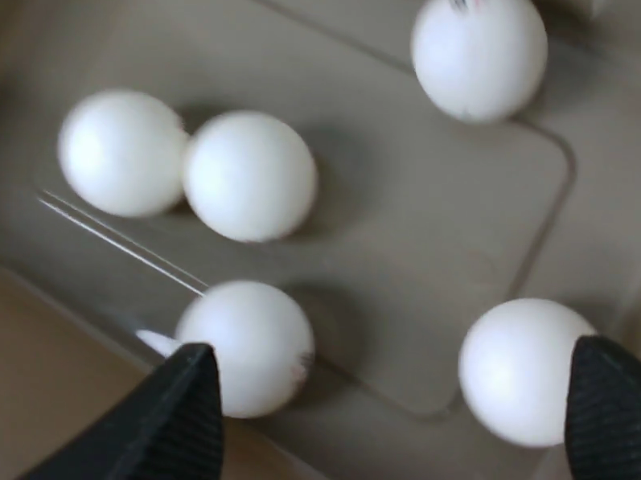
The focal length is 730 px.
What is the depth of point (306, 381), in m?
0.233
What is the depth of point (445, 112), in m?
0.238
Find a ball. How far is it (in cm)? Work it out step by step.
Pixel: (521, 340)
Opposite edges: (500, 437), (539, 299)
Apparent span = sqrt((539 - 500)**2 + (437 - 299)**2) = 143 px
Physical span ~ 3.7 cm
Distance from the camera = focal length * physical span / apparent span = 730 * 3.7 / 143 = 18.9 cm
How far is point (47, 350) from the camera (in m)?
0.226
